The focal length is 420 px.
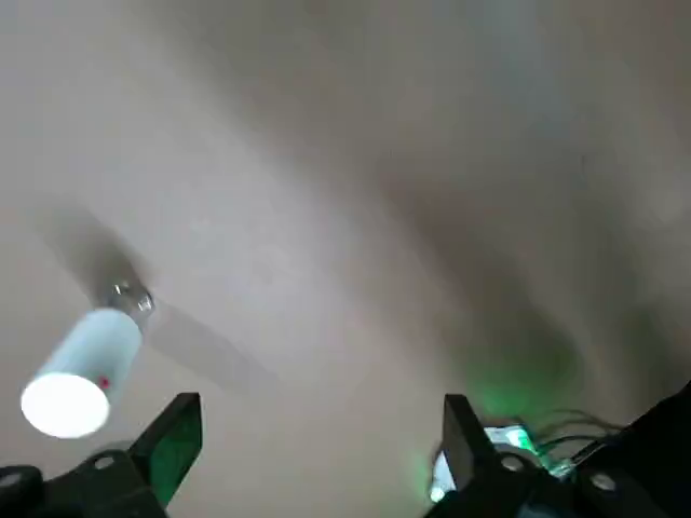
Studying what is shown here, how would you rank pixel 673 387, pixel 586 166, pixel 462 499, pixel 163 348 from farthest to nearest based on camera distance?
pixel 673 387, pixel 586 166, pixel 163 348, pixel 462 499

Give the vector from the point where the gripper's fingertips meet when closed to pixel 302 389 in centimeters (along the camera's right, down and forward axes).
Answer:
(-5.3, 12.1, 42.2)

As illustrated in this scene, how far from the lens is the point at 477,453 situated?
106mm

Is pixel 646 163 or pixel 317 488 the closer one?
pixel 646 163

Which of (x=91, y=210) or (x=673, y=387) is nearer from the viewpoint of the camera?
(x=91, y=210)

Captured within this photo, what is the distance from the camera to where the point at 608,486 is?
8.8 centimetres

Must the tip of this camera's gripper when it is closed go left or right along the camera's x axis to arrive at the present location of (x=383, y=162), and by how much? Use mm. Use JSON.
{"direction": "right", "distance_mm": 51}

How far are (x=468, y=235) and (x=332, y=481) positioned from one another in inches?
17.06

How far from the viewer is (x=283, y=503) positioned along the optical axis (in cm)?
64.9

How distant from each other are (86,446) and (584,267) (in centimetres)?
72.5

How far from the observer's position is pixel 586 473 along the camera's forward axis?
0.311 ft

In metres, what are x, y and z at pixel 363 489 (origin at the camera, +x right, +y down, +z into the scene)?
(0.026, 0.364, 0.674)

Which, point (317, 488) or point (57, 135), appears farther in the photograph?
point (317, 488)

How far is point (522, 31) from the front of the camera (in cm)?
46.7

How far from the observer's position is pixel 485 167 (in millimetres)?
517

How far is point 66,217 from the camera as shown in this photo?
43.5 centimetres

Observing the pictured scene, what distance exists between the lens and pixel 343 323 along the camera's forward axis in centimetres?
55.4

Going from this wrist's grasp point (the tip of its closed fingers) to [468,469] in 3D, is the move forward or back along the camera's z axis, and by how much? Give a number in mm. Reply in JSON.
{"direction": "back", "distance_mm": 47}

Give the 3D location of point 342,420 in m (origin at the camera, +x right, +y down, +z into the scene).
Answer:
(-0.007, 0.228, 0.613)

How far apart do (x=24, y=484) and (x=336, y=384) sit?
0.514 meters

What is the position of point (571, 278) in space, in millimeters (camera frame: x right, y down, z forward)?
(328, 20, 609)

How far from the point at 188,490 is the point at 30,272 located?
370 millimetres

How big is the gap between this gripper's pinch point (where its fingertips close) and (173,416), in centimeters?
5.5

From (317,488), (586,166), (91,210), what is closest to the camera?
(91,210)

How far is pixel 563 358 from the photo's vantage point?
664mm

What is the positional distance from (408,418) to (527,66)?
505 millimetres

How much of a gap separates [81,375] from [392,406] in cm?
42.6
